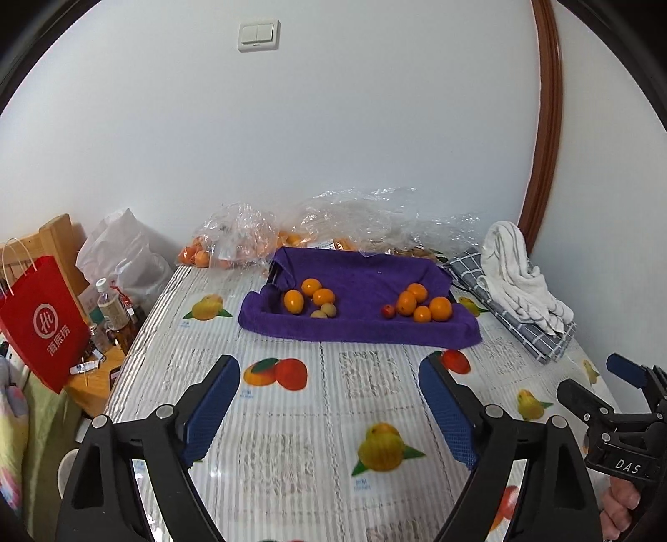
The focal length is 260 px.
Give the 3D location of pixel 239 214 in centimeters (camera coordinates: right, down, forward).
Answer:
(-18.7, -15.6, 49.5)

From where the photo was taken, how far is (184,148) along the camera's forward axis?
0.47 metres

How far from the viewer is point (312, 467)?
0.22 meters

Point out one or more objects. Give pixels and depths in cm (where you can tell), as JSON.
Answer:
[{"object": "purple towel", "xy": [359, 321], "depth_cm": 35.7}, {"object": "red paper bag", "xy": [42, 321]}, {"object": "table", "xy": [334, 417], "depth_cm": 27.3}]

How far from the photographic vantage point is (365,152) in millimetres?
524

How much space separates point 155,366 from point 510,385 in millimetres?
533

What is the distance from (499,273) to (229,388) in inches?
22.48

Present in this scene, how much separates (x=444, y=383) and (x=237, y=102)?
24.36 inches

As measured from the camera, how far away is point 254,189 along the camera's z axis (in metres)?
0.55

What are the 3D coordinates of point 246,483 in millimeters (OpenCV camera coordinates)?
(-84, 195, 194)

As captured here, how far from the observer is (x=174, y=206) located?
1.804 feet

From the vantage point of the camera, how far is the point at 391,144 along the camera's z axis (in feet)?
1.69

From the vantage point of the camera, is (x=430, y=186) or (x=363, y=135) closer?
(x=363, y=135)

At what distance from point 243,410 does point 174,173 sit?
56.4 centimetres

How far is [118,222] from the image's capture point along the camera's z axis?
0.40 meters

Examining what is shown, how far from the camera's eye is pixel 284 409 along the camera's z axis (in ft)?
0.91

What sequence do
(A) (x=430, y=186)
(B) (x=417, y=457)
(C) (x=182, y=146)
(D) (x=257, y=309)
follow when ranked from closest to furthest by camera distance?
(B) (x=417, y=457) → (D) (x=257, y=309) → (C) (x=182, y=146) → (A) (x=430, y=186)

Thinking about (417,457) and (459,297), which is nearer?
(417,457)
